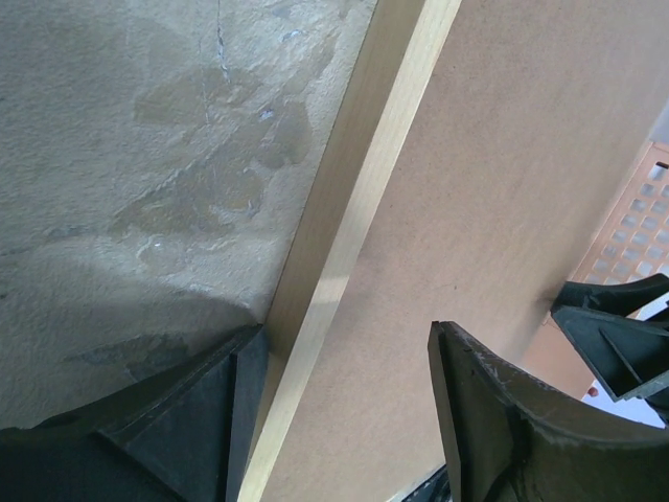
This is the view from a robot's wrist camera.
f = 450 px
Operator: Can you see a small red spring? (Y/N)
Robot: N
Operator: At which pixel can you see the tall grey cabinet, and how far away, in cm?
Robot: Not visible
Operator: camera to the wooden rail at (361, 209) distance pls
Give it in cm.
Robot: 14.0
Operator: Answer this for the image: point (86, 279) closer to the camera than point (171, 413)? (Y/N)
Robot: N
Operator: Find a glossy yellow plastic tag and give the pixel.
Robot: Not found
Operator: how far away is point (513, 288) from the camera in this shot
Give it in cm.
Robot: 33.1
